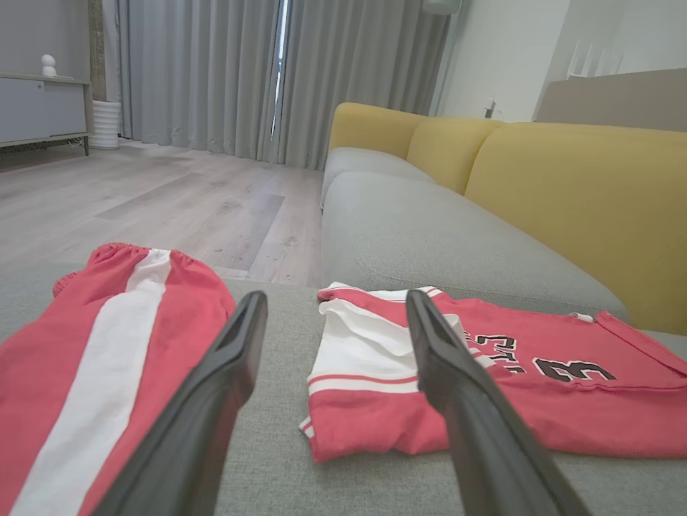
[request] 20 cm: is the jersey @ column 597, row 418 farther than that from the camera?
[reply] Yes
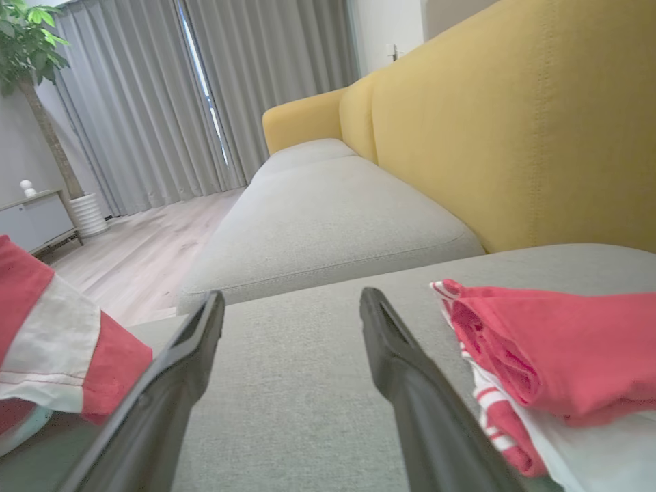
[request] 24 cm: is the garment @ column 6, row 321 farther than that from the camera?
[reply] No
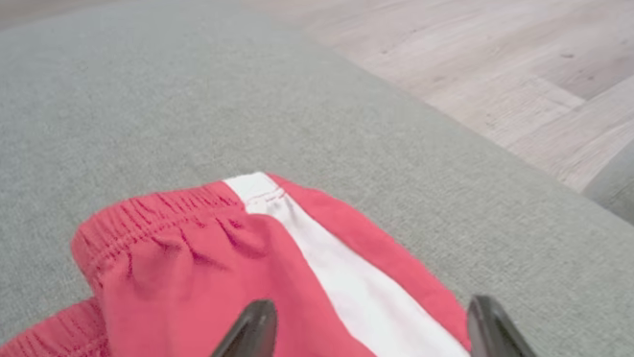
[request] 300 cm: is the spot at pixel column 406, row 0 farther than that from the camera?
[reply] No
